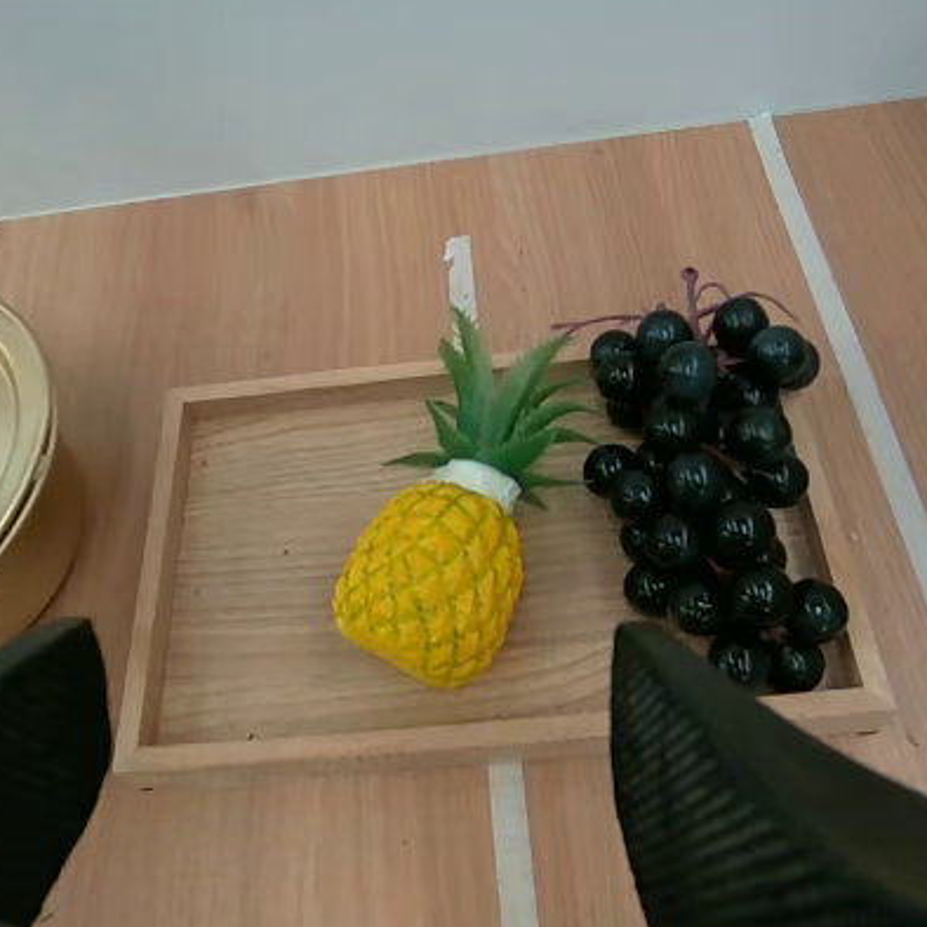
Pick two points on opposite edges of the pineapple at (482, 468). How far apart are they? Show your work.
True size: about 12.5 cm
Endpoints: (397, 665), (535, 348)
Apparent size = sqrt((535 - 397)^2 + (665 - 348)^2) = 346 px
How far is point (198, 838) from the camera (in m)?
0.32
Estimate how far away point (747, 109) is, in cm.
47.6
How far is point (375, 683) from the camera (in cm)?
33.2
